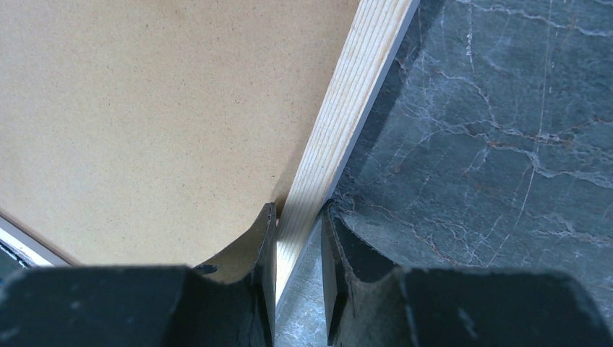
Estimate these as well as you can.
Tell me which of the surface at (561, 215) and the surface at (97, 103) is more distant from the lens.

surface at (97, 103)

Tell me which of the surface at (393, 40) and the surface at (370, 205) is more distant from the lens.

surface at (370, 205)

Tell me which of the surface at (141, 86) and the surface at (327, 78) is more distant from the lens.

surface at (141, 86)

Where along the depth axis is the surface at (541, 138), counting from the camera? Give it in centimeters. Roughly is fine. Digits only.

11

